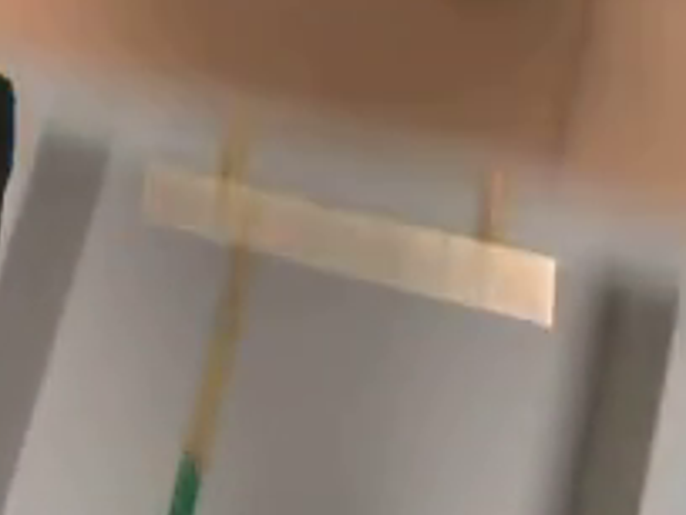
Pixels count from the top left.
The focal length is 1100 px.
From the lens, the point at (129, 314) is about 66.3 centimeters away.
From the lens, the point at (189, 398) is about 66.1 centimeters away.
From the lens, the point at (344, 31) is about 25.2 centimeters away.
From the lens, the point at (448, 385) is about 64.7 centimeters away.
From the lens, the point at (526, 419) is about 64.2 centimeters away.
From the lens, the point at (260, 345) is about 65.8 centimeters away.
